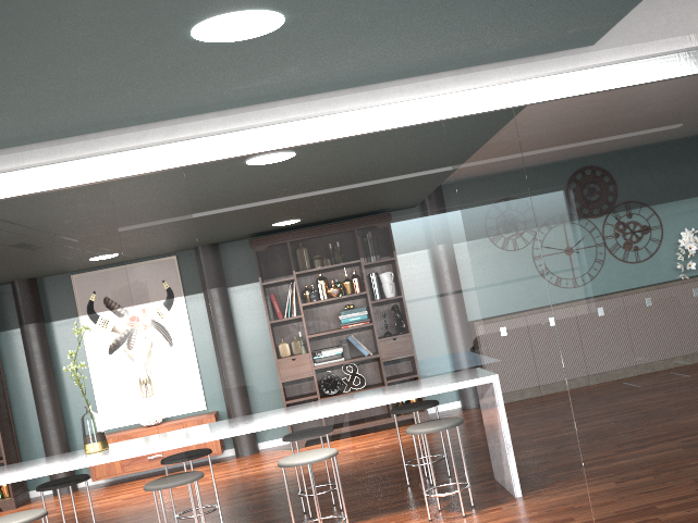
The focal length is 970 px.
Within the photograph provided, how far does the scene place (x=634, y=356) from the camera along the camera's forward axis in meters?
3.68

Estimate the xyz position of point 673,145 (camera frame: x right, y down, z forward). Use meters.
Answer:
(1.27, -0.45, 3.72)

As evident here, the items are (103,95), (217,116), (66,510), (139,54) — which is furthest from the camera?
(66,510)

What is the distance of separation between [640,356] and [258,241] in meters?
1.53

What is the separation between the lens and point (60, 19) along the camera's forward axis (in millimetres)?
2259

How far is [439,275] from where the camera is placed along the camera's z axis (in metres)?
3.66

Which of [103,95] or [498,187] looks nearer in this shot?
[103,95]

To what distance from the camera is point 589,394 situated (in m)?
3.66

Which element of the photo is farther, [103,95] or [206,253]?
[206,253]

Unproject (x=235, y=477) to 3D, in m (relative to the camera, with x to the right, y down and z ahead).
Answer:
(-0.42, 0.81, 3.60)

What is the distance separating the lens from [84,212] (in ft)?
18.0

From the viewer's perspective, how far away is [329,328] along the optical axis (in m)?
3.63

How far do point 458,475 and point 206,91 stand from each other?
1680 mm

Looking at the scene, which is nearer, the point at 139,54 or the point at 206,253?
the point at 139,54

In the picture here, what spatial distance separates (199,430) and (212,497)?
0.84 ft

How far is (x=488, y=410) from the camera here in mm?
3641

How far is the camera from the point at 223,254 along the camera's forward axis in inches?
143

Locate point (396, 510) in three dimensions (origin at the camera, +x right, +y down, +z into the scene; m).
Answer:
(0.18, 0.94, 3.61)

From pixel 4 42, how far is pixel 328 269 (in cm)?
158

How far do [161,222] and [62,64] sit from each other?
1.09m

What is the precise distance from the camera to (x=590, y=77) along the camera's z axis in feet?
12.1

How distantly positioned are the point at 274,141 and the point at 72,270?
6.02 metres

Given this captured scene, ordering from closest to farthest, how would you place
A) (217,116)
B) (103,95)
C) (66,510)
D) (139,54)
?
(139,54) → (103,95) → (217,116) → (66,510)
